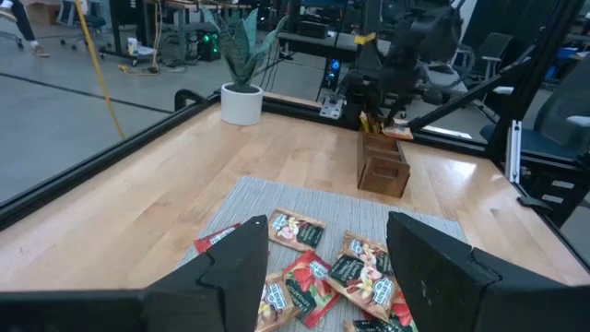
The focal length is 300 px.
distance from camera to the spot at pixel 198,223: 0.383 meters
depth reading for the spot at pixel 434,136: 0.767 meters
range to the spot at pixel 156,45: 3.616 meters
range to the spot at pixel 225,270: 0.066 meters
the spot at pixel 139,212 distance from lens: 0.384 meters
the spot at pixel 418,161/the spot at pixel 200,196 closer to camera: the spot at pixel 200,196
